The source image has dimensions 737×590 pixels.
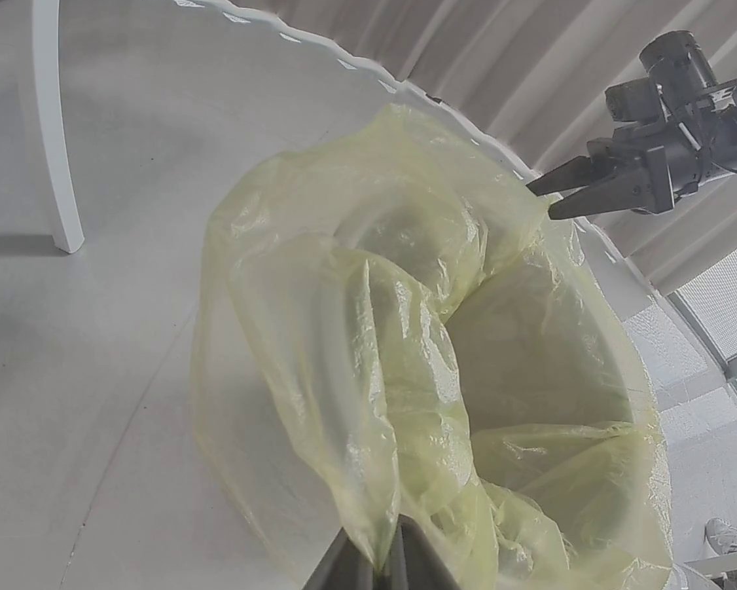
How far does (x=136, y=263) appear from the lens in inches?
13.47

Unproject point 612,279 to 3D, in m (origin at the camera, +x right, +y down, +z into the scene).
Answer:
(0.958, -0.086, 1.161)

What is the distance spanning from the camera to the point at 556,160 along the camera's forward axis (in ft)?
3.702

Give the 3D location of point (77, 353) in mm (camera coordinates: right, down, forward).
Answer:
(-281, 48, 261)

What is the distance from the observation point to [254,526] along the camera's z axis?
24.6 cm

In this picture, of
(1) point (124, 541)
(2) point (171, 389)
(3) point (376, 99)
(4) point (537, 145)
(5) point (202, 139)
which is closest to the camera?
(1) point (124, 541)

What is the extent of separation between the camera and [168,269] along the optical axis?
0.358 meters

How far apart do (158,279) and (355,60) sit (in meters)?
1.092

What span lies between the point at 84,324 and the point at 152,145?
1.039 ft

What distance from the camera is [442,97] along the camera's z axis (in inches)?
45.69

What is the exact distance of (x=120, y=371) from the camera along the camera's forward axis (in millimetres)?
274

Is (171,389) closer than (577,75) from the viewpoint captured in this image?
Yes

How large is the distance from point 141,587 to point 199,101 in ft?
2.405

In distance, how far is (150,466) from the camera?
24.0 centimetres

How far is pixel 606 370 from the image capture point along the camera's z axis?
17.3cm

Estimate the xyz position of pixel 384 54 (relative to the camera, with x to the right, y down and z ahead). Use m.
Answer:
(0.054, -0.844, 1.067)

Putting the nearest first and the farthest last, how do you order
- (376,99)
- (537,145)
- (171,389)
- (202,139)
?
(171,389) < (202,139) < (376,99) < (537,145)

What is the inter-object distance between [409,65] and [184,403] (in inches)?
47.94

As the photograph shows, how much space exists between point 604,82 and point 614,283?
2.394ft

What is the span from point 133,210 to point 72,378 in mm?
227

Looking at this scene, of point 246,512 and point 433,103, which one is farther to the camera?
point 433,103

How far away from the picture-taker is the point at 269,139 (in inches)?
23.19
